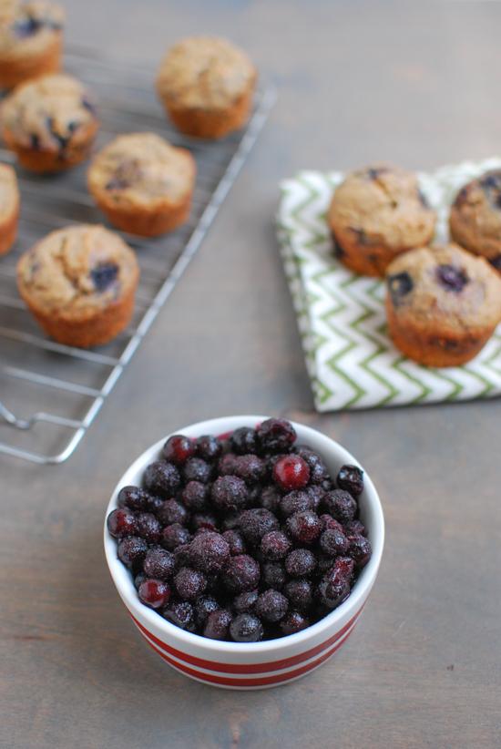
[request] Teleop here, how wide is the mini muffin located at (79,284) so I can set the jaws (centimetres)? Leave out the unit.
[reply] 6.3
[request] Can the hand, opened 5 centimeters, get around the white ceramic bowl located at (269,651)? Yes or no?
[reply] no
[request] Does the bowl of frozen blueberries located at (244,548) stretch wider than 5 centimeters? Yes or no?
[reply] yes
